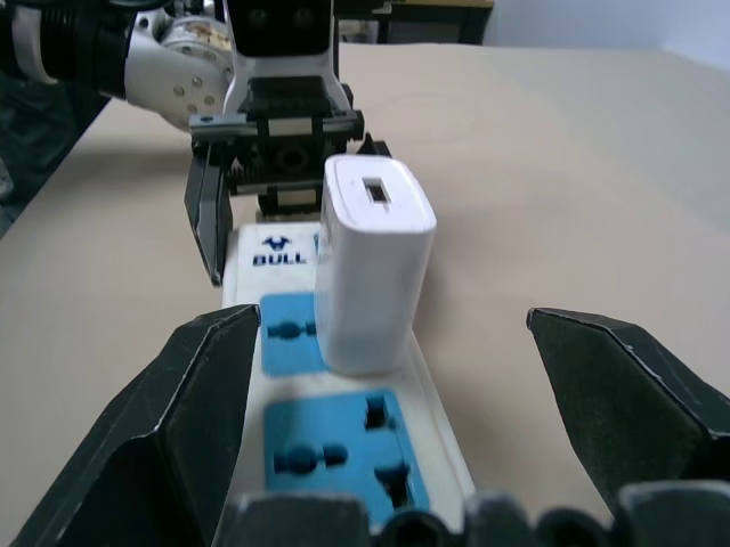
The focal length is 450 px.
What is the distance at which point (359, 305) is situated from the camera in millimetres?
110

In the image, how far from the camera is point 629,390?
7.0cm

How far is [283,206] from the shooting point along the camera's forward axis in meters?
0.21

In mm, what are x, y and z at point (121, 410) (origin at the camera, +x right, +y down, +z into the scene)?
(-32, 19, 61)

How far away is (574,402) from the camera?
86 millimetres

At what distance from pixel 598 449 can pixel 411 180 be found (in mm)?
73

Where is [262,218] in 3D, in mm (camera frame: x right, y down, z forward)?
(-46, -26, 214)

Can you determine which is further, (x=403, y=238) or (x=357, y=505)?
(x=403, y=238)

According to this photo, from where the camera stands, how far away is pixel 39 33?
0.24 meters

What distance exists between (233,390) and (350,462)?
3.4 cm

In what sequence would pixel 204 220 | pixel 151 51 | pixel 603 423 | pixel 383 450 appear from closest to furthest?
pixel 603 423 < pixel 383 450 < pixel 204 220 < pixel 151 51

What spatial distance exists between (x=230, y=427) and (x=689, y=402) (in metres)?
0.07

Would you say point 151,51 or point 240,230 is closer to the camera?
point 240,230

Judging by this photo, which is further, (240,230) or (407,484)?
(240,230)

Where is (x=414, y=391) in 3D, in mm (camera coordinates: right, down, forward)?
(15, 32, 123)

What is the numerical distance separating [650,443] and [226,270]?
0.427 ft

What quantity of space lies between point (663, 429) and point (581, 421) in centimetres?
2.1

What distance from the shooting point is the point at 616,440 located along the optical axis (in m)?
0.07

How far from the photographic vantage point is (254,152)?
198mm

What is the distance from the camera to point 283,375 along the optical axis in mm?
121

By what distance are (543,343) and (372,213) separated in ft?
0.16

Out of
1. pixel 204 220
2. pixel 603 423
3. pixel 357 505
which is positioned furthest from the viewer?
pixel 204 220

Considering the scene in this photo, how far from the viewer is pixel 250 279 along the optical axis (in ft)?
0.50
